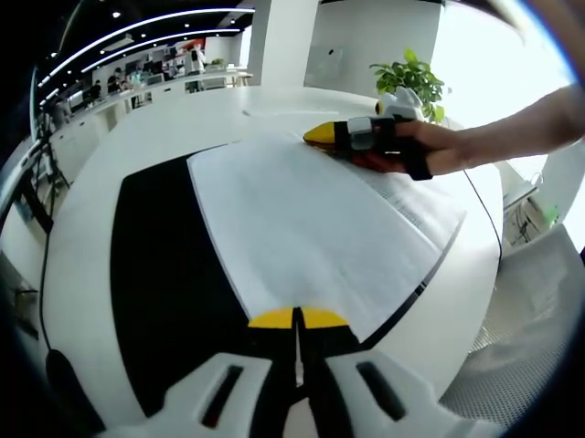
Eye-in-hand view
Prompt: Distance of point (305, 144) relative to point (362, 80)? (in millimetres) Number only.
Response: 2917

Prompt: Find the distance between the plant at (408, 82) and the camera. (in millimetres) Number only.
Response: 561

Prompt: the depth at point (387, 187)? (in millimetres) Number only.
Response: 233

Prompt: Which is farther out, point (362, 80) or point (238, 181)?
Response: point (362, 80)

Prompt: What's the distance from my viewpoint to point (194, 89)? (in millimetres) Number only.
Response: 2877

